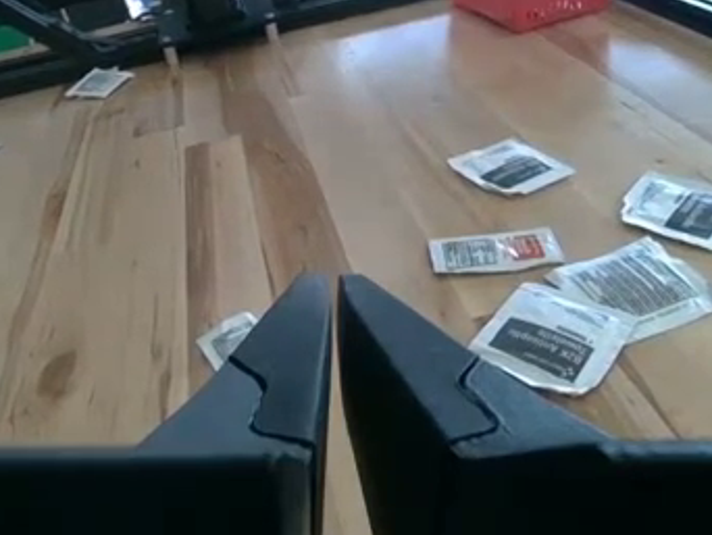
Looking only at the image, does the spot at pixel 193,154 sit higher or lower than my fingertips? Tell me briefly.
In the image, the spot at pixel 193,154 appears higher than the fingertips.
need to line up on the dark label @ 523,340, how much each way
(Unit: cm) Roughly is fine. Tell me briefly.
Slide 9 centimetres to the right and 11 centimetres down.
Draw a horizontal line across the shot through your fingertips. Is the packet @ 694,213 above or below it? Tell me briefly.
In the shot, the packet @ 694,213 is above the fingertips.
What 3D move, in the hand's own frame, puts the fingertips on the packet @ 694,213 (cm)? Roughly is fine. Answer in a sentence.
Go 20 centimetres to the right, 8 centimetres down and 22 centimetres forward.
